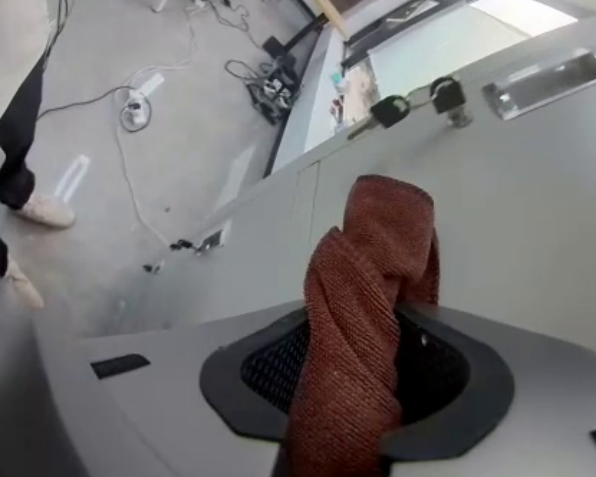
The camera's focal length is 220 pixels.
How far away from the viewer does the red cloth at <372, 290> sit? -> 0.083m
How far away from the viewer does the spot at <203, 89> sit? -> 1.190m
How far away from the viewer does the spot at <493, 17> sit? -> 0.705m
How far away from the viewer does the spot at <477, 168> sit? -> 0.091m
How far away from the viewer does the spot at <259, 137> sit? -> 1.426m
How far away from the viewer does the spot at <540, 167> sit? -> 0.063m
